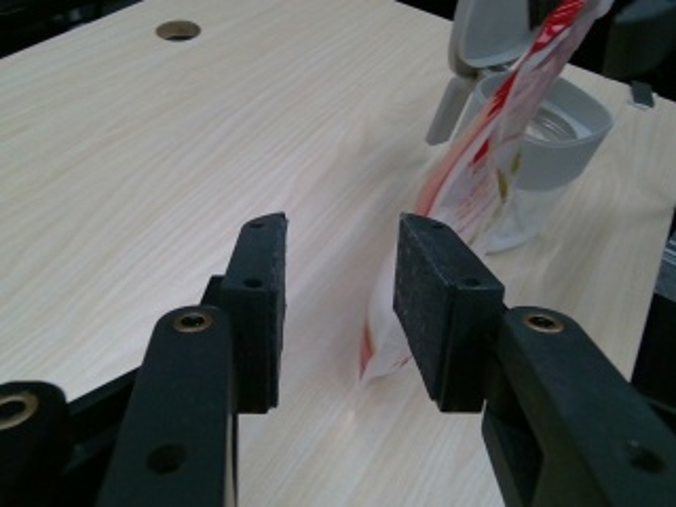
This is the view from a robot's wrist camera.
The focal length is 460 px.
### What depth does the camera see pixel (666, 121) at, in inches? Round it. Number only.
19

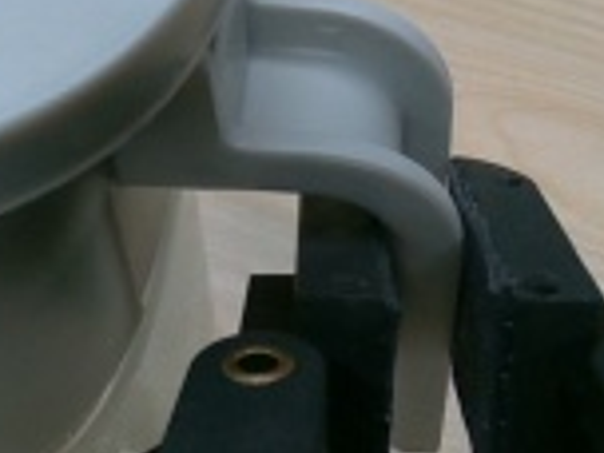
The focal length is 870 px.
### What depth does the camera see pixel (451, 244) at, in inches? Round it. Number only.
4

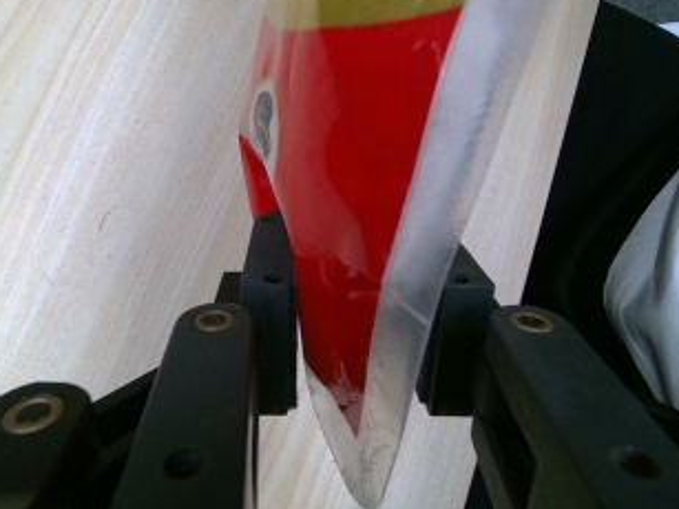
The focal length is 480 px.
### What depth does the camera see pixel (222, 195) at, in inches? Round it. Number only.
8

